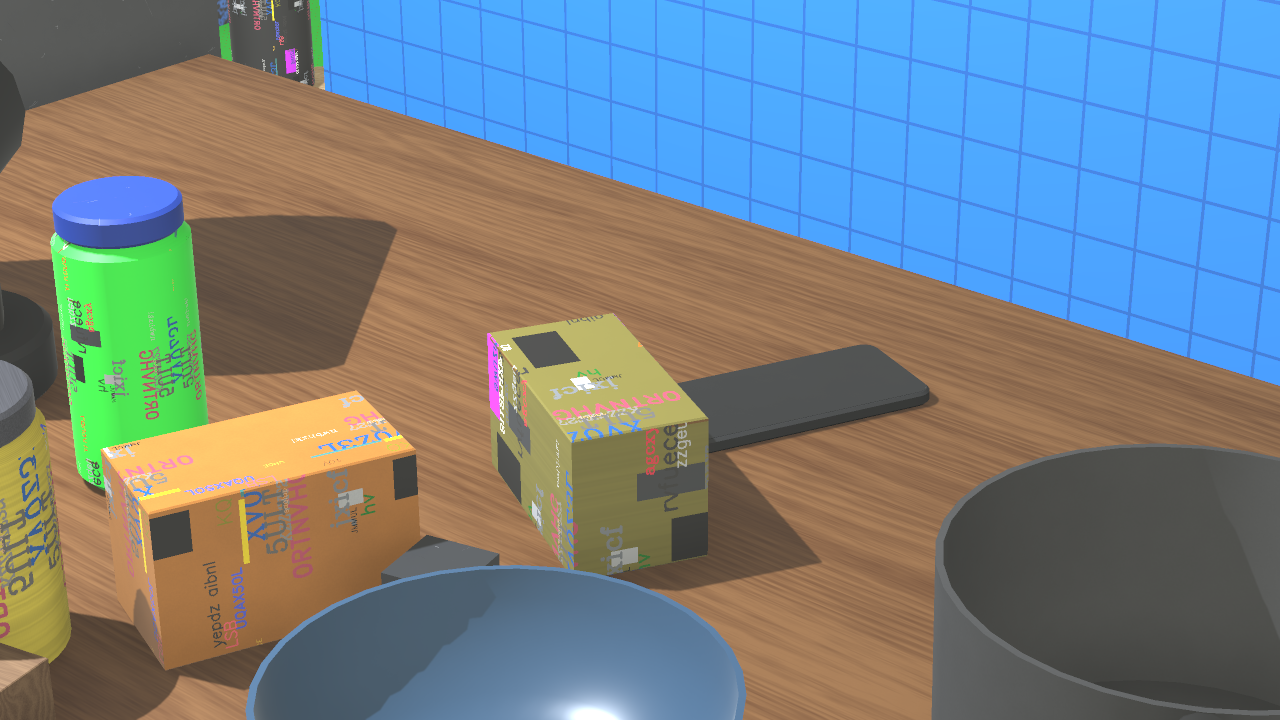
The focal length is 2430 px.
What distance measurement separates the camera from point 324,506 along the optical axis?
1.064 m

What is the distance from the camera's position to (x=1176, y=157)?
4.782 feet

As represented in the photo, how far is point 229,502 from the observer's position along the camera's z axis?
104.0cm

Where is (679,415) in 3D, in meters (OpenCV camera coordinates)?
(0.018, 0.026, 1.115)

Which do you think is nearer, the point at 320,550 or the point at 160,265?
the point at 320,550

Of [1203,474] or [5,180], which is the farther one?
[5,180]

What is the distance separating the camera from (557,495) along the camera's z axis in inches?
44.37

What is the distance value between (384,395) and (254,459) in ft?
0.788

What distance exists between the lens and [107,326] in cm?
115.7

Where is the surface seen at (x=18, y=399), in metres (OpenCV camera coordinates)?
(-0.259, 0.016, 1.012)

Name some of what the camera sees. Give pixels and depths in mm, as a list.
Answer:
- jar (127, 314): 1155 mm
- box (599, 445): 1098 mm

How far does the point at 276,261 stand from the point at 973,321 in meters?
0.422

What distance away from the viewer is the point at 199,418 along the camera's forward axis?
120.4 cm

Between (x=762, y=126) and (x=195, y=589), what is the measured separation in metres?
0.726

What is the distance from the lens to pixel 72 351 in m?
1.174

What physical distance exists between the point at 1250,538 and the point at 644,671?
25.6cm

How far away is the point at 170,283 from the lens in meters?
1.161

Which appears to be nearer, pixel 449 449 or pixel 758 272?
pixel 449 449
